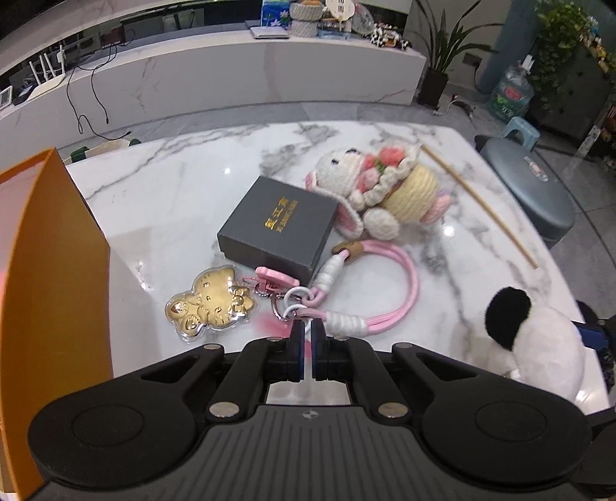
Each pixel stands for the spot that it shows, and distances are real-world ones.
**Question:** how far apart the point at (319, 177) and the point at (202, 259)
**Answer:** It's about 5.0 inches.

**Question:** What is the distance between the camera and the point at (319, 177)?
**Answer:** The point at (319, 177) sits about 10.1 inches away.

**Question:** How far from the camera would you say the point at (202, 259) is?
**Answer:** The point at (202, 259) sits about 9.0 inches away.

